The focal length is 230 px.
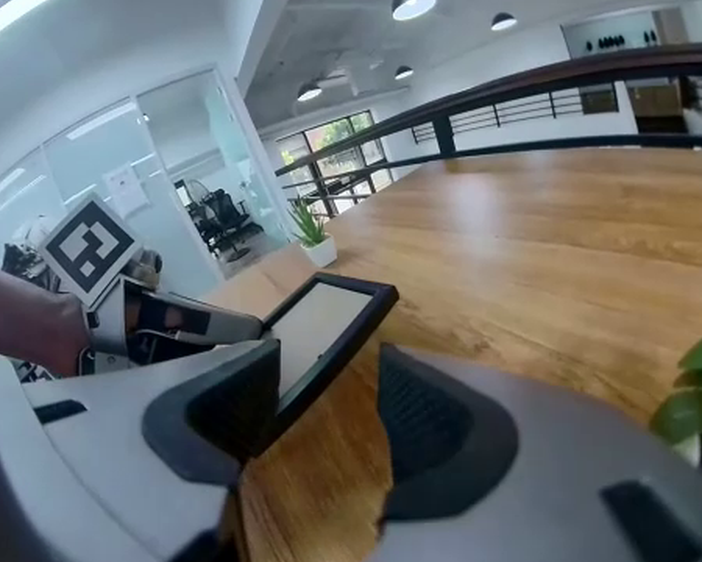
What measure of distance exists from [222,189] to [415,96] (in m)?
5.50

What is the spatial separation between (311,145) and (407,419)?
224.66 inches

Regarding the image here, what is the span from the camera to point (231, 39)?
4.548 feet

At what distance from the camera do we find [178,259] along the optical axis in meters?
2.07

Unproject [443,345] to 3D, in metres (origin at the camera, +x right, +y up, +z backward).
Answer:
(0.086, -0.062, -0.217)

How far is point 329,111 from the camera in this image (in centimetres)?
443.1

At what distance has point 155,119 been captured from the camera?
1.76 m

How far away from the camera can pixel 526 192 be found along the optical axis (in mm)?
369

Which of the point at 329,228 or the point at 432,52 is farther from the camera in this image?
the point at 432,52

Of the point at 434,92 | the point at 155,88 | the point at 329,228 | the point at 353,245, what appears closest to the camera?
the point at 353,245

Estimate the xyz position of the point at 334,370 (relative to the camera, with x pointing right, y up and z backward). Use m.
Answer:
(-0.010, -0.059, -0.154)

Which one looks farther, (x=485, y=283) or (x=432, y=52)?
(x=432, y=52)

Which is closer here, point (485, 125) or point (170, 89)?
point (170, 89)

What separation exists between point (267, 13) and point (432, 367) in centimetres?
217.7

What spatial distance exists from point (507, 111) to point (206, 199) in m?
6.42

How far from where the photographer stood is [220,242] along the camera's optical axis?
3851mm

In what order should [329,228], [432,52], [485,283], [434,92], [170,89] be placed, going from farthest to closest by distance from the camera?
[434,92] > [432,52] > [170,89] > [329,228] > [485,283]

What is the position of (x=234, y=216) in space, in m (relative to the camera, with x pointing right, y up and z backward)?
(-2.197, 1.168, -3.987)

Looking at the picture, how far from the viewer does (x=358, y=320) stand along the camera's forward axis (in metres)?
0.17

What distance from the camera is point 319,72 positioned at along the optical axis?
11.881 feet

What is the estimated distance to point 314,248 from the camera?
401 millimetres

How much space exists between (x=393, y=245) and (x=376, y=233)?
0.08 m

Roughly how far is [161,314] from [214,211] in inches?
175.01
